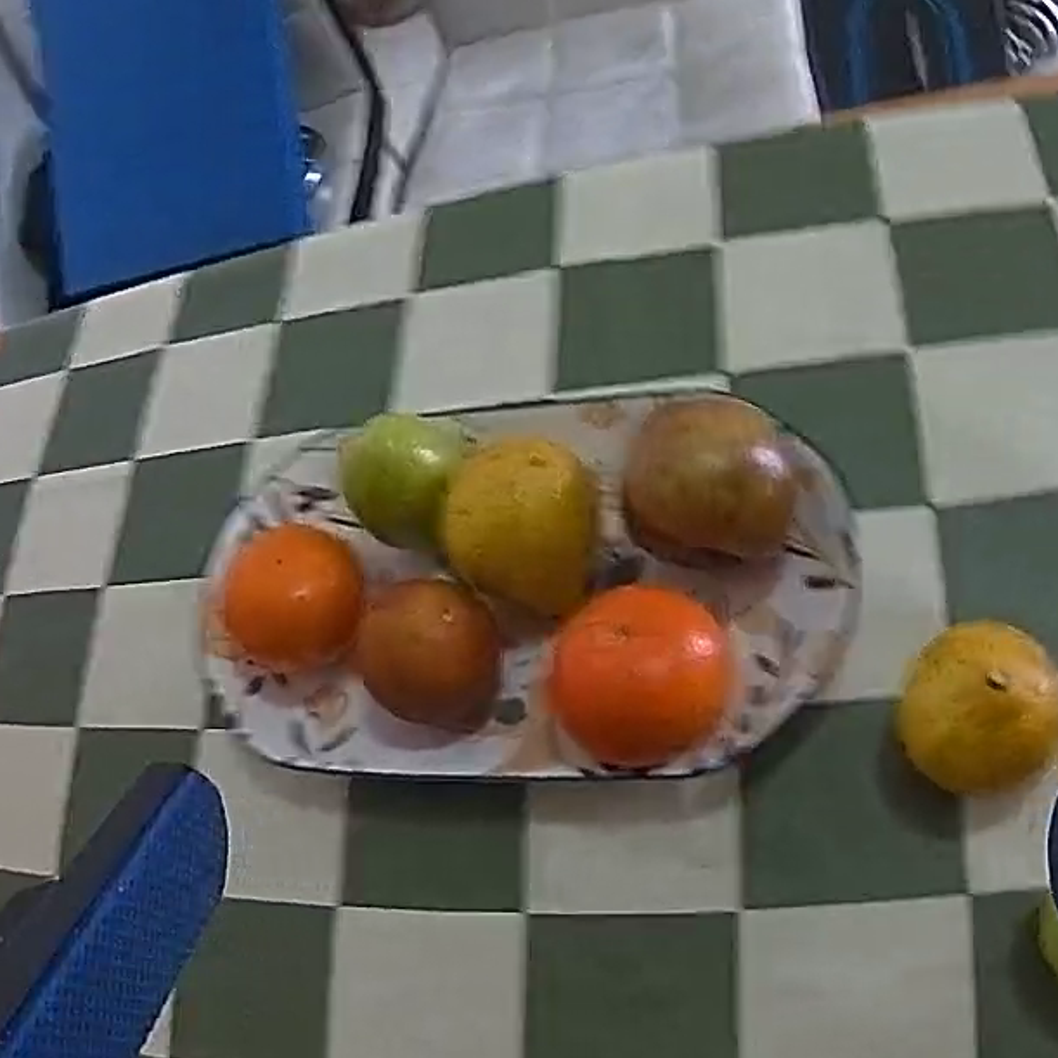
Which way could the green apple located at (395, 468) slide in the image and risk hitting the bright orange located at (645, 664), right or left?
right
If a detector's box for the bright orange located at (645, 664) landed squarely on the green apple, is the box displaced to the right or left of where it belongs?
left
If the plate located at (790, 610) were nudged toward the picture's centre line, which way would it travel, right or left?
left
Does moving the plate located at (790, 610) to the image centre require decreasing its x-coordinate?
yes
